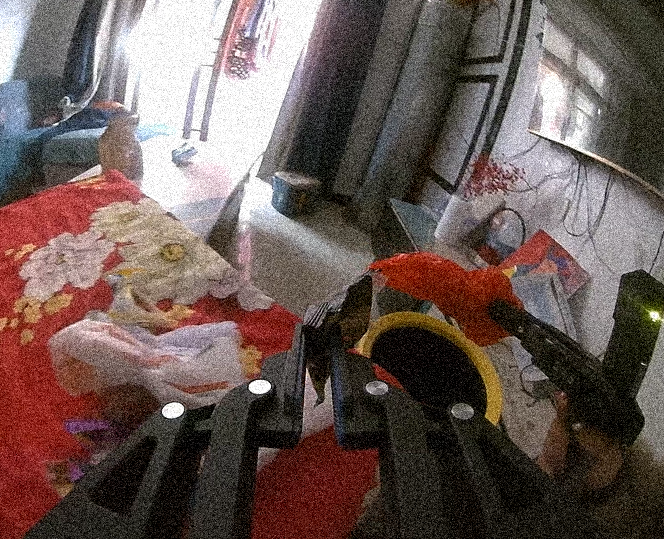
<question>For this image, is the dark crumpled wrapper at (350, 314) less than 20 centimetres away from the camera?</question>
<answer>Yes</answer>
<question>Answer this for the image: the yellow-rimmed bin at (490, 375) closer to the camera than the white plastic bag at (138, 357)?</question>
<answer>No</answer>
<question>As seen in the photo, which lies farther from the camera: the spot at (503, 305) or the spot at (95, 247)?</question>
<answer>The spot at (95, 247)</answer>
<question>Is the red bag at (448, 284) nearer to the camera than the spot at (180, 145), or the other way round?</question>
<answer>The red bag at (448, 284)</answer>
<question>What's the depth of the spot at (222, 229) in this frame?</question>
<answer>96.6 centimetres</answer>
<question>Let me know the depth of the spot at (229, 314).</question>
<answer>30.1 centimetres</answer>
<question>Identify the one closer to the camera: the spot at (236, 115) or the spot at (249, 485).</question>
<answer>The spot at (249, 485)</answer>
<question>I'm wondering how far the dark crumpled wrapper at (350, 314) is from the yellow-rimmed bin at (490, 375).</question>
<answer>44.5 centimetres</answer>
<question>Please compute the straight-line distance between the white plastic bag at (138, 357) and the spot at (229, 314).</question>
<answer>14.6 centimetres</answer>
